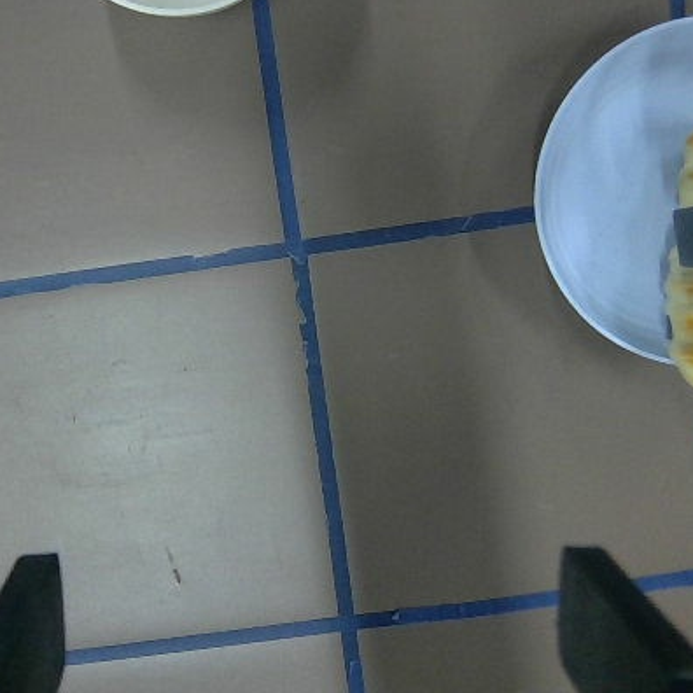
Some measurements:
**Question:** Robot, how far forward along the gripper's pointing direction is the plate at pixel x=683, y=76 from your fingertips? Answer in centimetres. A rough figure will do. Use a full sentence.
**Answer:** The forward offset of the plate at pixel x=683, y=76 from the gripper's fingertips along the gripper's pointing direction is 34 cm.

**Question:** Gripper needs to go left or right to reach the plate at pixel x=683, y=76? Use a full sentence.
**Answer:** In the photo, the plate at pixel x=683, y=76 is found to the right of the gripper.

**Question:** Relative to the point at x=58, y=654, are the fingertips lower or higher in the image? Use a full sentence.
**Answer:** In the image, the fingertips appear higher than the point at x=58, y=654.

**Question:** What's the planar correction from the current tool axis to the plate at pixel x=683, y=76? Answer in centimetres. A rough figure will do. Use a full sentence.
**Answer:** To line the gripper up with the plate at pixel x=683, y=76 in its own frame, it should move 24 cm right and 14 cm up.

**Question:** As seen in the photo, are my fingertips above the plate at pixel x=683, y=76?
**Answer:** No.

